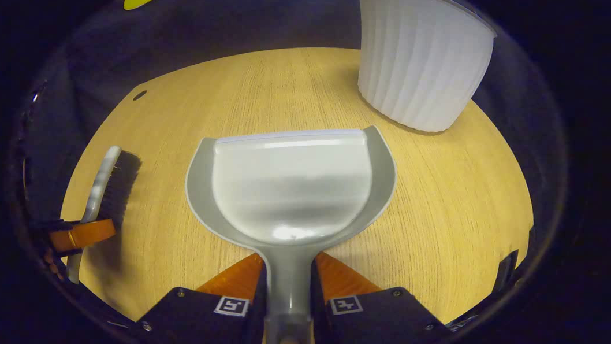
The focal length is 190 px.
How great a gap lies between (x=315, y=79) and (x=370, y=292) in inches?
13.72

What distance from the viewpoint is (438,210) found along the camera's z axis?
0.165 metres

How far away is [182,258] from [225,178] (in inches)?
4.28

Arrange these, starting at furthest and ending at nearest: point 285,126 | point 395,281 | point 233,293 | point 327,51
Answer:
point 327,51 > point 285,126 > point 395,281 > point 233,293

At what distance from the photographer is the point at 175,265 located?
132 millimetres

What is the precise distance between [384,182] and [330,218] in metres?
0.062

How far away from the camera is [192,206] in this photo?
130 millimetres

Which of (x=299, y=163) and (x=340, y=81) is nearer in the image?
(x=299, y=163)

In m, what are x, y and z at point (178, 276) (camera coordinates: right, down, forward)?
(-0.126, 0.122, 0.126)

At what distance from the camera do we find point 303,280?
10.5cm

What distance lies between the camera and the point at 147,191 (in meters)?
0.177

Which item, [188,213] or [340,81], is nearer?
[188,213]

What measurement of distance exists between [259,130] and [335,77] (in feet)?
0.651

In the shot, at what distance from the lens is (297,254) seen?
0.125 metres

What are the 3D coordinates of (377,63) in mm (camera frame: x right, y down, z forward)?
(92, -149, 177)

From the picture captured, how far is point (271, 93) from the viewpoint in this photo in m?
0.276

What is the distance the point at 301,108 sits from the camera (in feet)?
0.831

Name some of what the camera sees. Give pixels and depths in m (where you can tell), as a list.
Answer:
- broom [103, 182]
- grey-white dustpan [291, 185]: 0.173 m
- white ribbed garbage bin [421, 52]
